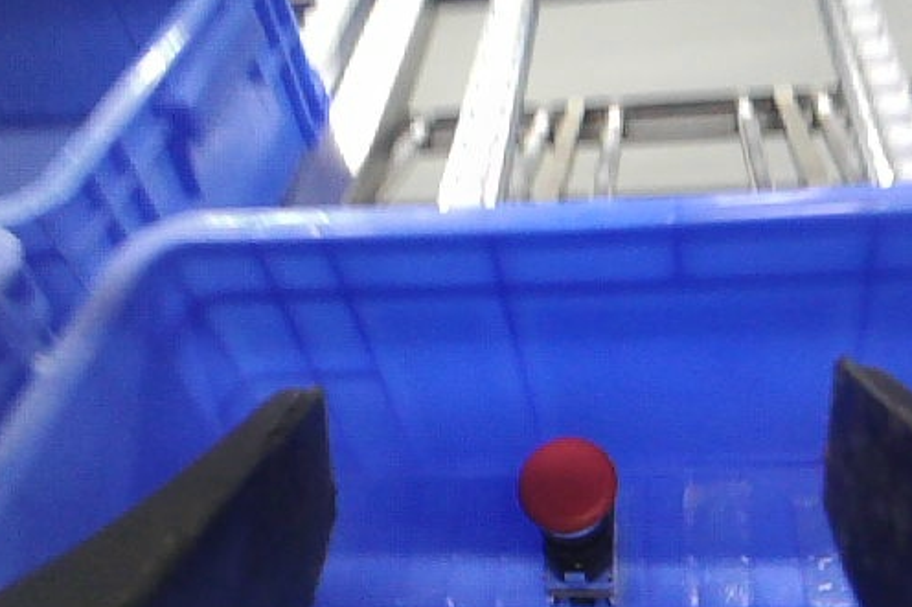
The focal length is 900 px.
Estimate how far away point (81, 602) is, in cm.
7.0
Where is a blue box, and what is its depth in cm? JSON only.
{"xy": [149, 89], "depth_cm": 45.2}
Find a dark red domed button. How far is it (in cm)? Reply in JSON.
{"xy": [570, 475], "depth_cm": 35.0}
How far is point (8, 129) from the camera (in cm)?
75.2
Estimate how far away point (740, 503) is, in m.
0.416
